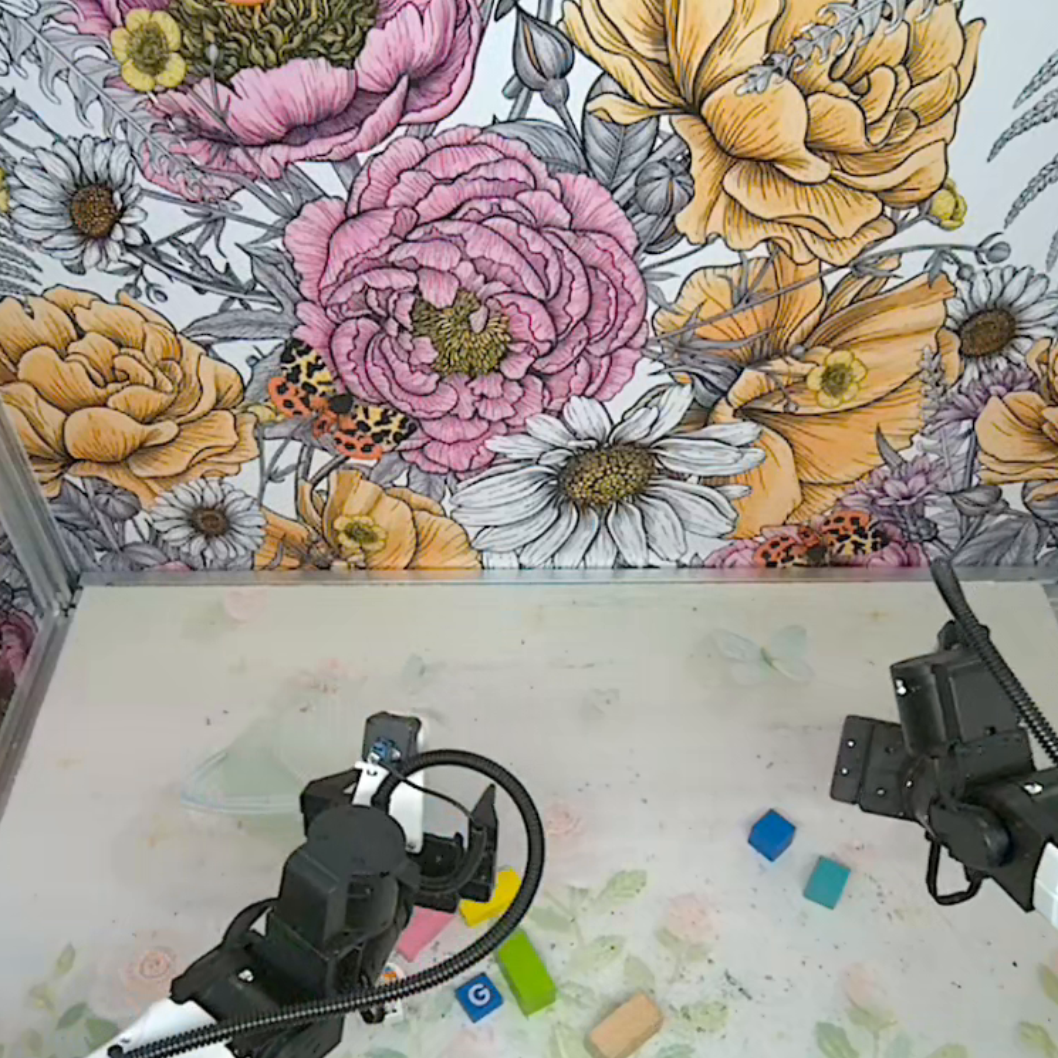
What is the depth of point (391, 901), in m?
0.631
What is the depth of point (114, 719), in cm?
111.7
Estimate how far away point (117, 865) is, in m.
0.964
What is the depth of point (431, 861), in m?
0.725
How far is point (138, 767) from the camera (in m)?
1.076
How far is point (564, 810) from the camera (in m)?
1.038
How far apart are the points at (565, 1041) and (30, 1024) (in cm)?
44.9
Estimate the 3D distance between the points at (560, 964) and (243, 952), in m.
0.364
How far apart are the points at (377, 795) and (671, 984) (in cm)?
37.7
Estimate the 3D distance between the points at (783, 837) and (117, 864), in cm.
60.8
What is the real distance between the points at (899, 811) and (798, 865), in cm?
24.3
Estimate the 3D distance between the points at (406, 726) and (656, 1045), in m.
0.389
